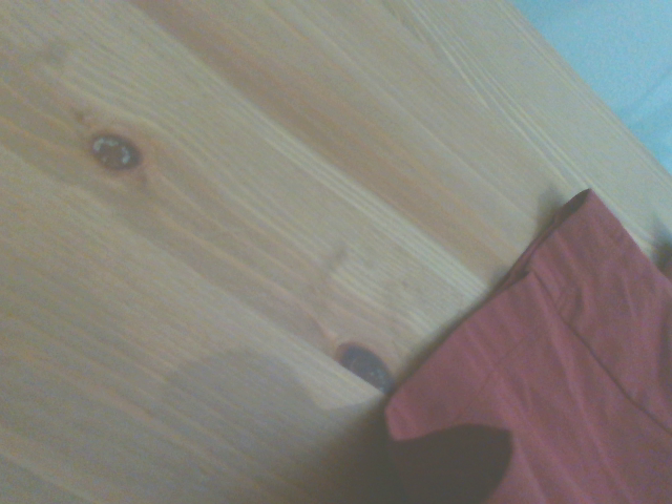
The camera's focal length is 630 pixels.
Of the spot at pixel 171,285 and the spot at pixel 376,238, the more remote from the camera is the spot at pixel 376,238.
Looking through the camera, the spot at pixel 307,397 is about 14.9 cm away.
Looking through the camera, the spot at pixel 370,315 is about 17.2 cm away.
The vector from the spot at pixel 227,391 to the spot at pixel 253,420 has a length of 0.9 cm.
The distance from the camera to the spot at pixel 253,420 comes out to 13.8 cm.
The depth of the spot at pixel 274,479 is 13.6 cm.
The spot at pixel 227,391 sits 13.7 cm from the camera.
